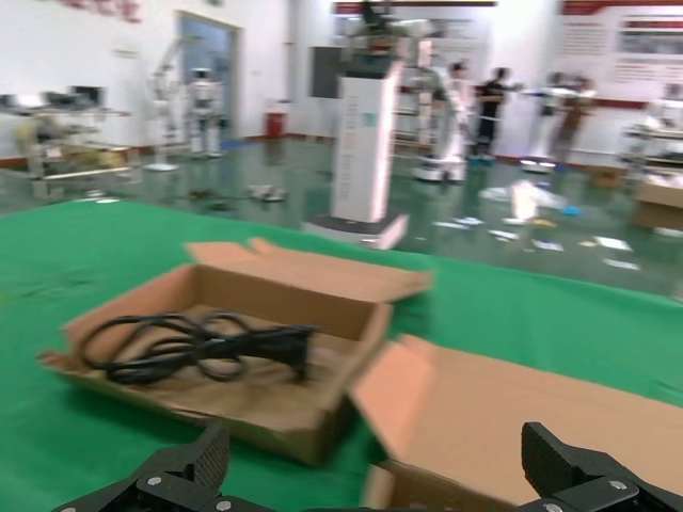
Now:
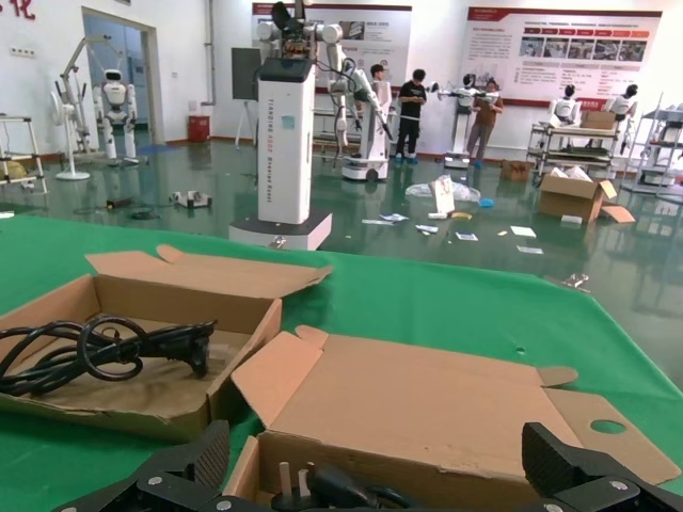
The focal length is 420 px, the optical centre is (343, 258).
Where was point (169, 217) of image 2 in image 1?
[244, 209]
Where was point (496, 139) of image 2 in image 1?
[583, 142]
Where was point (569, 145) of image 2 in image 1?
[670, 151]
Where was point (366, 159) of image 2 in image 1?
[441, 160]
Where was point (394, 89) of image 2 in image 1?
[473, 88]
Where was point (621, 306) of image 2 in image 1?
out of view
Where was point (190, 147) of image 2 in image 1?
[266, 143]
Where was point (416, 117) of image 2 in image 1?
[495, 118]
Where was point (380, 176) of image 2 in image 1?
[454, 178]
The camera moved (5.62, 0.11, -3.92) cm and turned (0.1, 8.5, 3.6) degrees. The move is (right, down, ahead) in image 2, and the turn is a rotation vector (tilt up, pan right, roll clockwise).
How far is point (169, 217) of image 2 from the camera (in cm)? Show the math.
Same point in image 1: (244, 209)
Lens distortion: small
Without the rotation = (244, 209) rotated by (-0.1, -8.5, -3.6) degrees = (172, 216)
Disparity in x = 172 − 169 = 3 px, too small to triangulate
Estimated depth ≈ 377.5 cm
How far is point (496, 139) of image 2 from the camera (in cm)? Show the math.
Same point in image 1: (583, 142)
Lens distortion: small
Without the rotation = (583, 142) rotated by (-0.1, -8.5, -3.6) degrees = (499, 139)
Disparity in x = 499 − 496 = 3 px, too small to triangulate
Estimated depth ≈ 673.7 cm
